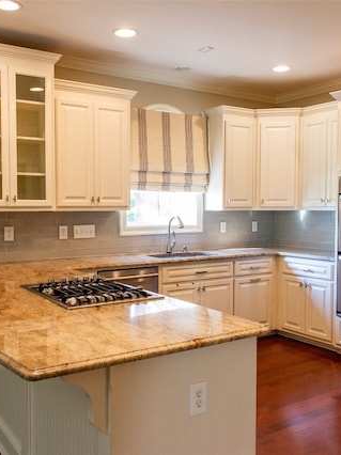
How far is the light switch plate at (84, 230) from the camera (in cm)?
427.5
